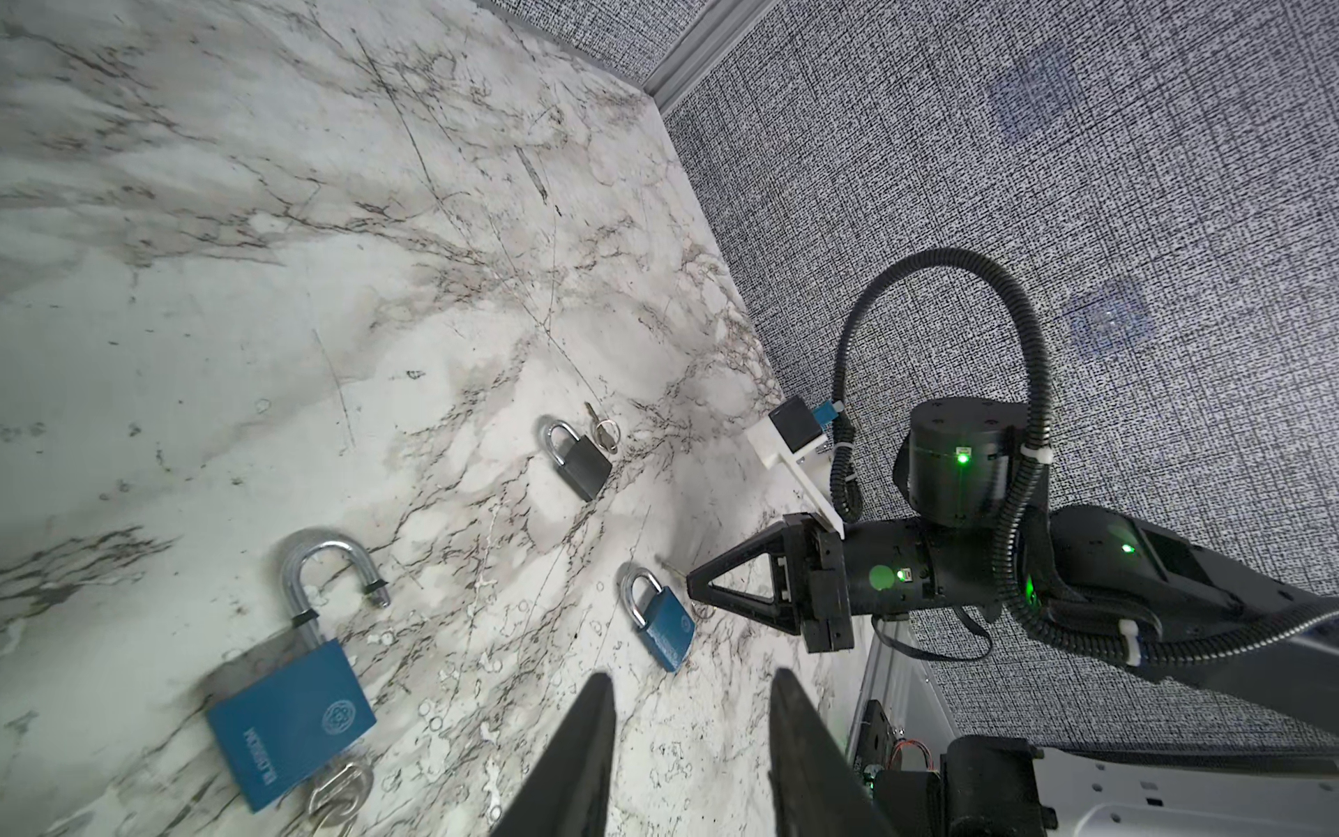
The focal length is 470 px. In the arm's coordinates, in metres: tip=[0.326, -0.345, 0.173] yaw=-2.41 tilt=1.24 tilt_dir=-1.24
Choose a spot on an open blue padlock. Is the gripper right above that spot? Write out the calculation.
Open blue padlock: pixel (290, 717)
Spot straight below the gripper: (686, 699)
Error right in the image ≈ -0.029 m
Error up in the image ≈ 0.003 m
Image right, in the arm's axes = (cos(yaw), sin(yaw)) = (cos(-2.41), sin(-2.41)) = (-0.744, -0.668)
Image up, in the arm's axes = (-sin(yaw), cos(yaw)) = (0.668, -0.744)
Move = error right × image right + error up × image up = -0.029 × (-0.744, -0.668) + 0.003 × (0.668, -0.744) = (0.024, 0.017) m
Goal = tip + move = (0.326, -0.345) + (0.024, 0.017) = (0.350, -0.328) m
Distance to move = √(0.024² + 0.017²) = 0.029 m
Lined up (within 0.02 m)? 0.029 ≥ 0.02, so no
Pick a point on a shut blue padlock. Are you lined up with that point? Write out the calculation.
Shut blue padlock: pixel (663, 626)
Spot straight below the gripper: (686, 699)
Error right in the image ≈ 0.150 m (as if seen from straight overhead; perspective puts the point's pixel left of the landing spot)
Error up in the image ≈ 0.059 m
Image right, in the arm's axes = (cos(yaw), sin(yaw)) = (cos(-2.41), sin(-2.41)) = (-0.744, -0.668)
Image up, in the arm's axes = (-sin(yaw), cos(yaw)) = (0.668, -0.744)
Move = error right × image right + error up × image up = 0.150 × (-0.744, -0.668) + 0.059 × (0.668, -0.744) = (-0.072, -0.144) m
Goal = tip + move = (0.326, -0.345) + (-0.072, -0.144) = (0.254, -0.489) m
Distance to move = √((-0.072)² + (-0.144)²) = 0.161 m
Lined up (within 0.02 m)? 0.161 ≥ 0.02, so no
